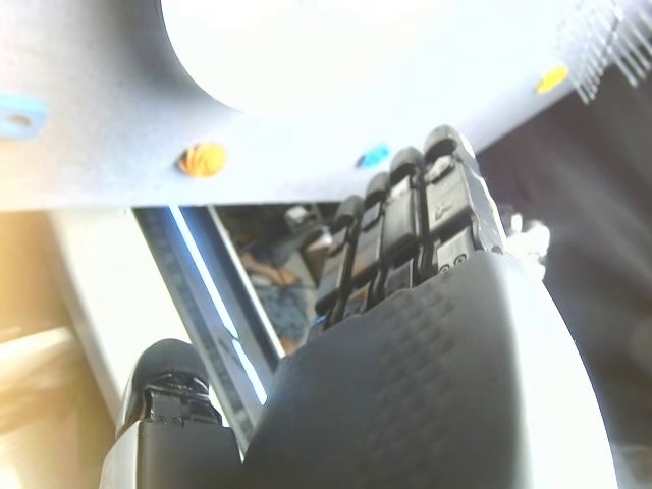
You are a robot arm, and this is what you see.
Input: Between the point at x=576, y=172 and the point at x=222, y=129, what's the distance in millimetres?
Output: From the point at x=576, y=172 to the point at x=222, y=129 it is 879 mm.
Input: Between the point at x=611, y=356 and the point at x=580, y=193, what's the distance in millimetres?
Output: From the point at x=611, y=356 to the point at x=580, y=193 it is 414 mm.
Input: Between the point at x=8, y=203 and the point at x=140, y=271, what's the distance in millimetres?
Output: From the point at x=8, y=203 to the point at x=140, y=271 it is 315 mm.
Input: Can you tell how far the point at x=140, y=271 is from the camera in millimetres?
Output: The estimated depth of the point at x=140, y=271 from the camera is 537 mm.
